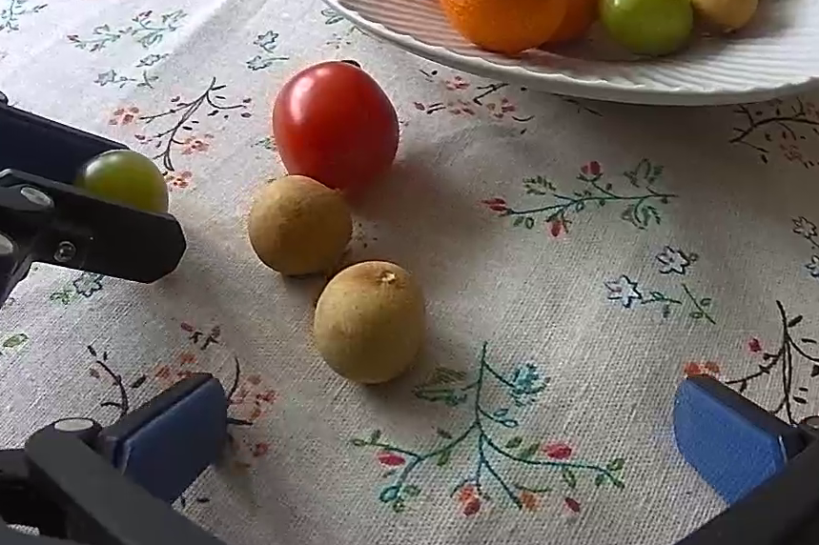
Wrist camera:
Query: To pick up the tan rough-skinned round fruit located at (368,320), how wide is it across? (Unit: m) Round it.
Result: 0.02
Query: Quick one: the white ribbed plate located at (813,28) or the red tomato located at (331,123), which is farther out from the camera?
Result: white ribbed plate
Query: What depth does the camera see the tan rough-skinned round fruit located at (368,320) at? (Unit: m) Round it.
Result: 0.14
